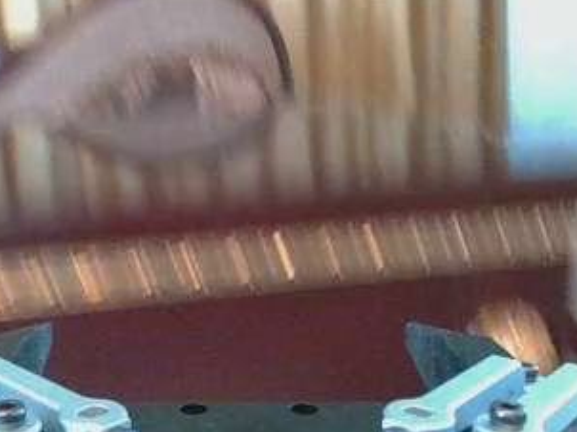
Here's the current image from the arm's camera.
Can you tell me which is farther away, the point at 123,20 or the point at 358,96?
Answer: The point at 358,96.
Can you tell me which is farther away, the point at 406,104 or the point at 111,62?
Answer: The point at 406,104.
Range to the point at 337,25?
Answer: About 256 centimeters.
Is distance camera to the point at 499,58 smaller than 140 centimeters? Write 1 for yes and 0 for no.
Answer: 0
